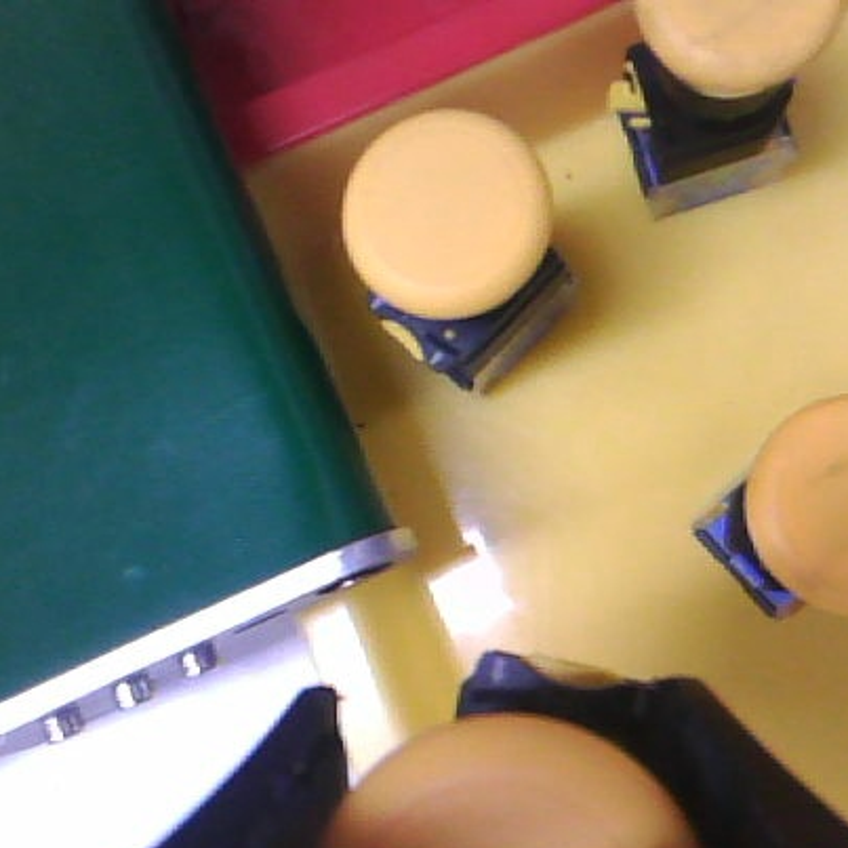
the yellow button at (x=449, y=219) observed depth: 18.6 cm
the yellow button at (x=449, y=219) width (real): 3.8 cm
